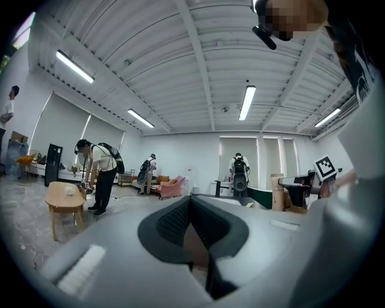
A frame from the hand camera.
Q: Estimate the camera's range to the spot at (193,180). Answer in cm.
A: 343.9 cm
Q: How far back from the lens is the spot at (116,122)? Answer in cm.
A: 324.0 cm
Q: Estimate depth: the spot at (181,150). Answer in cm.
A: 390.1 cm
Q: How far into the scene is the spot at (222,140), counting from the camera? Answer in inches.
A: 142.7 in
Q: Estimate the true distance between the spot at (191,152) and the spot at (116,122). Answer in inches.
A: 139.7 in
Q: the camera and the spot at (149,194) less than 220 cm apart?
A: no
